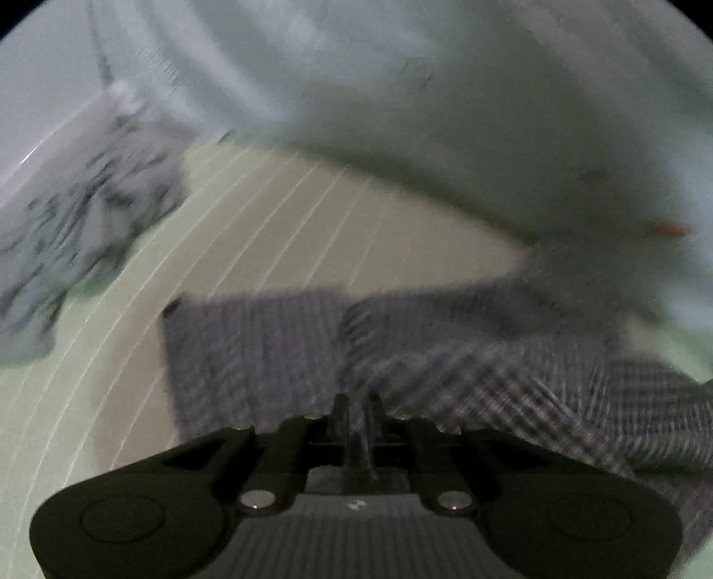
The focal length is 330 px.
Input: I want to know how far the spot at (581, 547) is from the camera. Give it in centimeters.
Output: It's 3.5 centimeters away.
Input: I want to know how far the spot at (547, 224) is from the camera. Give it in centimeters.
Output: It's 36.2 centimeters away.
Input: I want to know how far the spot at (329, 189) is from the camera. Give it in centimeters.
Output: It's 39.8 centimeters away.
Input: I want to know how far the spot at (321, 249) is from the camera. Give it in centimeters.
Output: It's 33.5 centimeters away.
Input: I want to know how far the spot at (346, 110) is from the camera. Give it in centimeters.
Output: It's 35.8 centimeters away.
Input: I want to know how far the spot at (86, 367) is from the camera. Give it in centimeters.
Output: It's 22.0 centimeters away.
